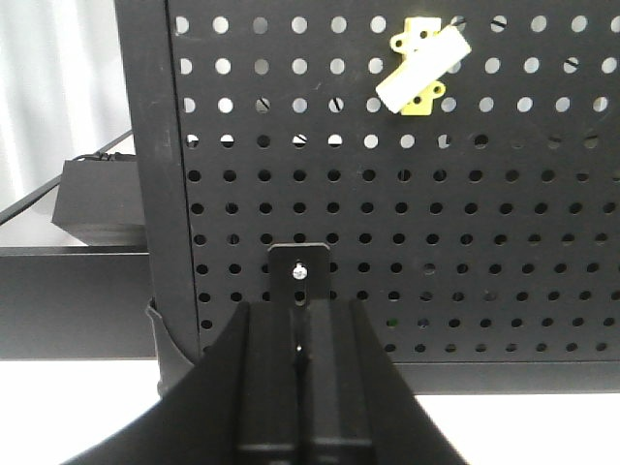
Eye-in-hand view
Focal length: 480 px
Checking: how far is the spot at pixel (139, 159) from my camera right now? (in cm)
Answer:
21.2 centimeters
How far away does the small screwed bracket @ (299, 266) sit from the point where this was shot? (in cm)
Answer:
22.9 centimeters
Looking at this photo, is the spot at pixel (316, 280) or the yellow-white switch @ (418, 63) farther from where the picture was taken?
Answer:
the spot at pixel (316, 280)
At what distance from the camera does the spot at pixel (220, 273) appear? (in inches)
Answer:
9.2 inches
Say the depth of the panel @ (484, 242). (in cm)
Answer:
22.5 centimeters
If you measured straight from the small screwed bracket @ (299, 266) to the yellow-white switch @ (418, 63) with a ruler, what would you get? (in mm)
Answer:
106 millimeters
